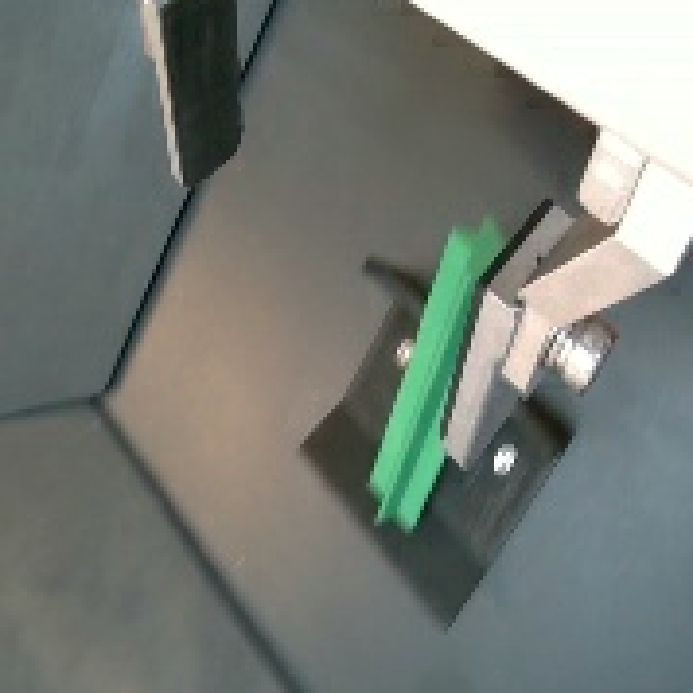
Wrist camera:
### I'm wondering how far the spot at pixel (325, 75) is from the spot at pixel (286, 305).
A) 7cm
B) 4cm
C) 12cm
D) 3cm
C) 12cm

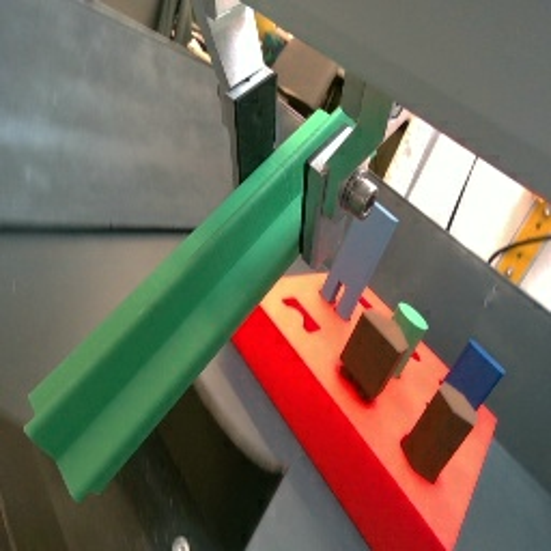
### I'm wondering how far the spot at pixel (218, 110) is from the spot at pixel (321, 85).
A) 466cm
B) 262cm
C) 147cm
C) 147cm

